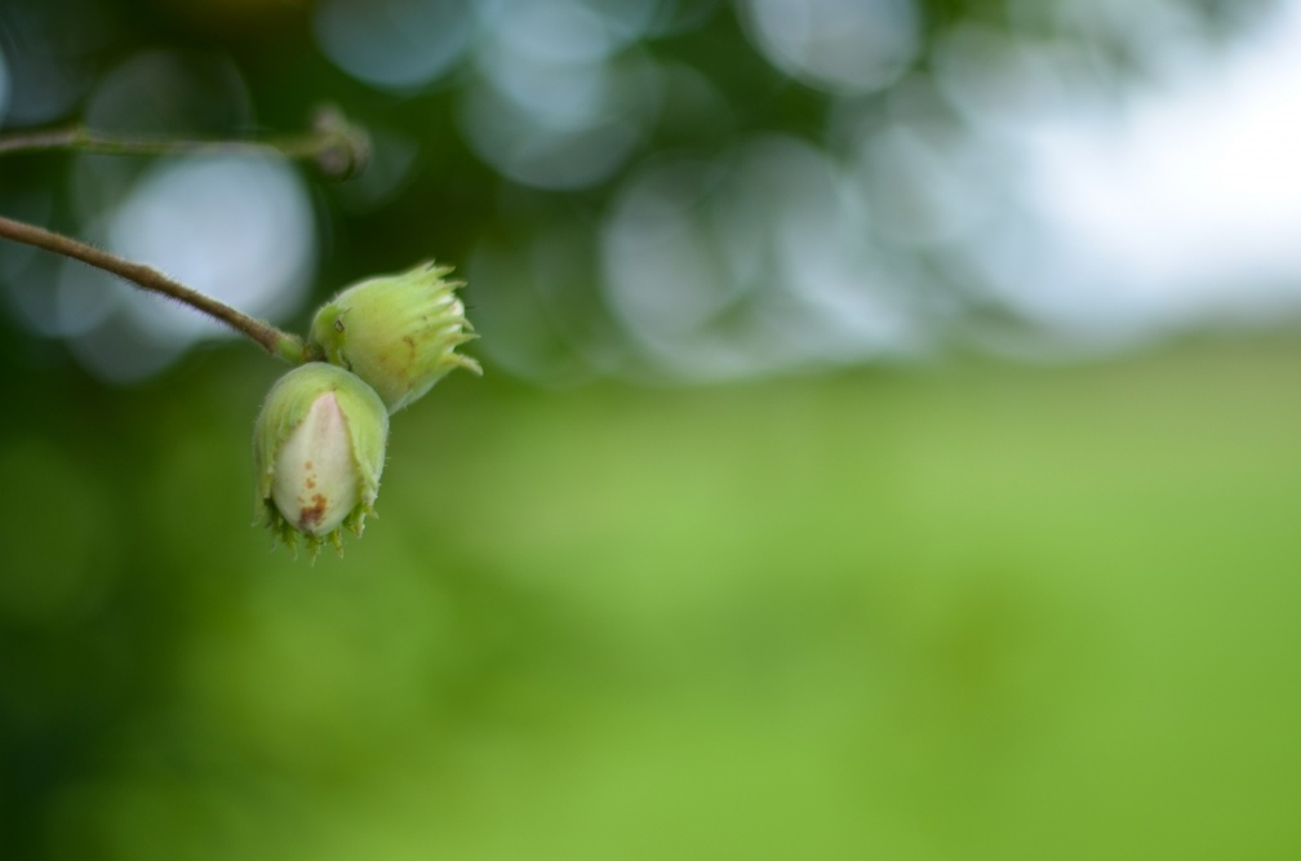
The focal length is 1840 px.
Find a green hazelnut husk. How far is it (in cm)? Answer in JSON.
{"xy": [319, 456], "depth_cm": 25.5}
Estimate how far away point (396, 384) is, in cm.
26.9
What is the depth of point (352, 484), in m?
0.258
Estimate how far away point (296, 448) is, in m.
0.256
